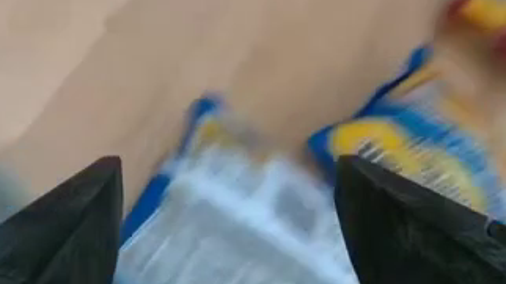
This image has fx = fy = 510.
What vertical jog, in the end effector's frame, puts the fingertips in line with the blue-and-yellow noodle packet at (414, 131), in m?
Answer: down 0.057 m
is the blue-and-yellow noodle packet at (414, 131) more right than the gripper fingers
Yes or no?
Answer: yes
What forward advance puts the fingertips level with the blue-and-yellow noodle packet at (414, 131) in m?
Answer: 0.160 m
